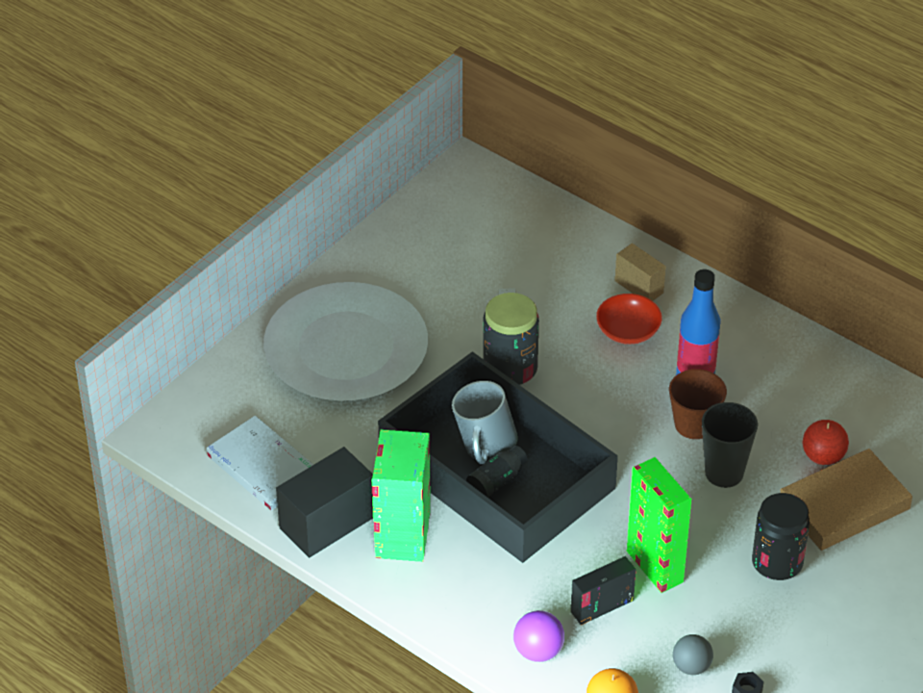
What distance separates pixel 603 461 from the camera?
12.284 ft

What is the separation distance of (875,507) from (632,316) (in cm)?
53.7

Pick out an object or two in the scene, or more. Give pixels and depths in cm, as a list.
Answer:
- box (325, 501): 366.6 cm
- jar (781, 536): 361.3 cm

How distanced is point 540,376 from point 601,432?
0.481ft

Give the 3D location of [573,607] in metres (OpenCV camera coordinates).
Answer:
(0.159, 0.371, 3.629)

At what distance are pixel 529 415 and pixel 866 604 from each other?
583 mm

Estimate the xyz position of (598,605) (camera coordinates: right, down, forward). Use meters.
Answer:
(0.194, 0.367, 3.619)

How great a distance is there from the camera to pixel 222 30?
19.086 feet

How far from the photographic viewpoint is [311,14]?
5855mm

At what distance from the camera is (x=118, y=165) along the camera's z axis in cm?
550.4

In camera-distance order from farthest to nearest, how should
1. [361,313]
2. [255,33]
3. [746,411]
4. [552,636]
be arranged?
[255,33] > [361,313] > [746,411] > [552,636]

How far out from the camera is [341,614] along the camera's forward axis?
183.57 inches

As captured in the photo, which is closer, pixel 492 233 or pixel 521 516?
pixel 521 516

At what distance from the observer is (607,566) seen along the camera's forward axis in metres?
3.609

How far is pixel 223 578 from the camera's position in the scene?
4390mm

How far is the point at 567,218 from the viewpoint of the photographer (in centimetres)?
421.1

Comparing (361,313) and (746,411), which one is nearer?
(746,411)

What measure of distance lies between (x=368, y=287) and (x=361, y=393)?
0.749 ft
